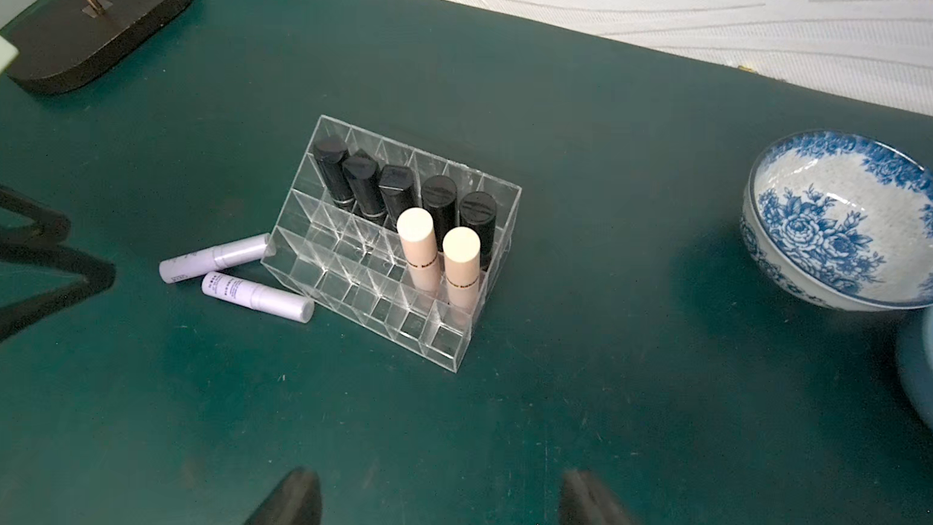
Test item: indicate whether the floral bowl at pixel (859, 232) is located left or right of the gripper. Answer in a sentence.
Measured against the claw, the floral bowl at pixel (859, 232) lies right.

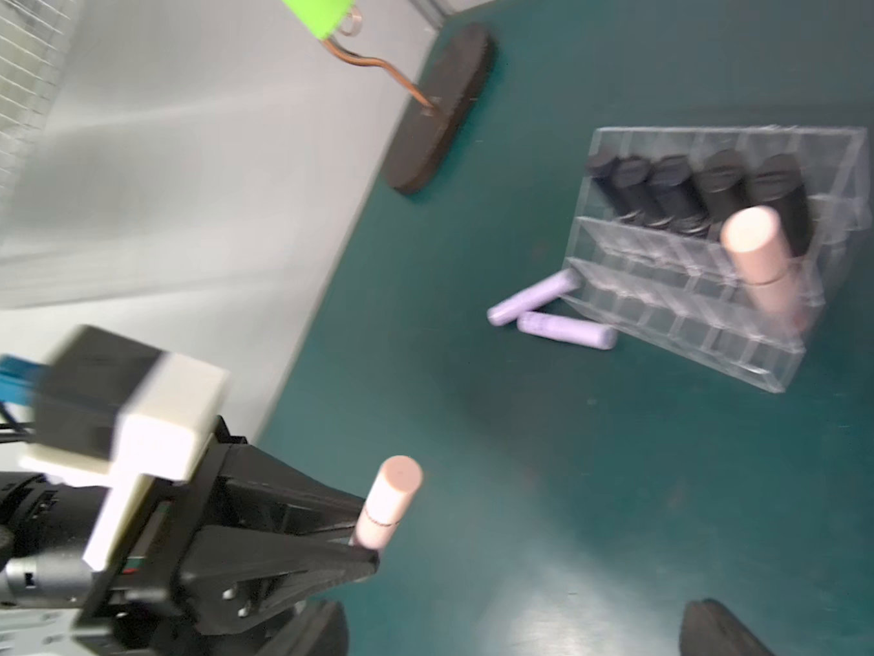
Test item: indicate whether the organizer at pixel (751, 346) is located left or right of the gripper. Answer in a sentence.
Measured against the claw, the organizer at pixel (751, 346) lies right.

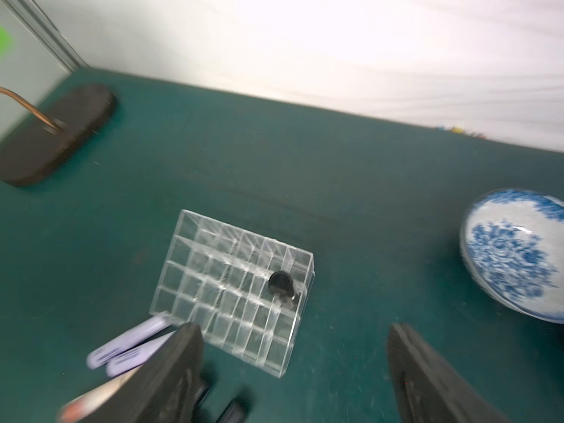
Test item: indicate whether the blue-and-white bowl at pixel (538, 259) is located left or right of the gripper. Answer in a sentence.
Measured against the claw, the blue-and-white bowl at pixel (538, 259) lies right.

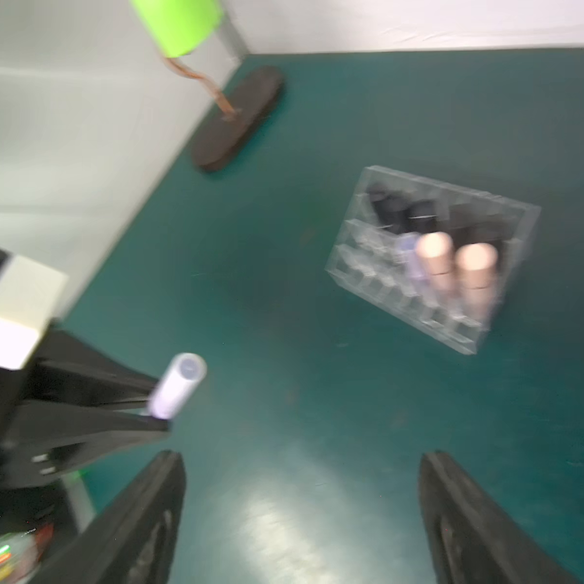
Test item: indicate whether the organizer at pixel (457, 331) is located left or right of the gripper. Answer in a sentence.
Measured against the claw, the organizer at pixel (457, 331) lies right.

